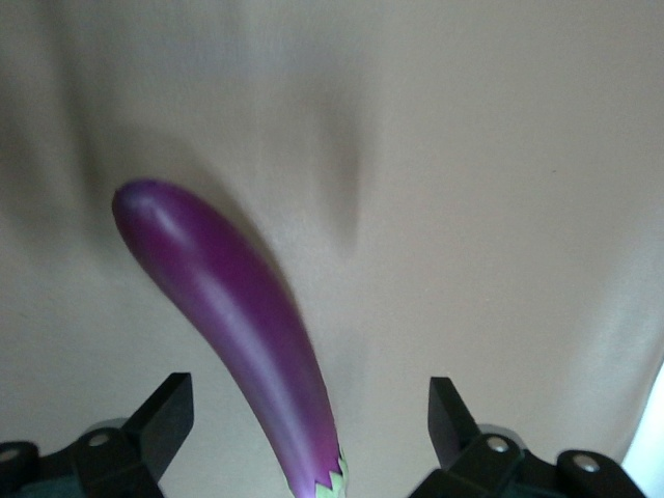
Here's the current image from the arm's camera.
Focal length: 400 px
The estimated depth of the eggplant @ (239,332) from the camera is 16 cm.
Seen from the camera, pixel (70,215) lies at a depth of 16 cm.
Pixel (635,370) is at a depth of 32 cm.
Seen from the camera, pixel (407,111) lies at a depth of 18 cm.
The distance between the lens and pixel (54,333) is 17 cm.
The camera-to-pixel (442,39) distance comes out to 17 cm.
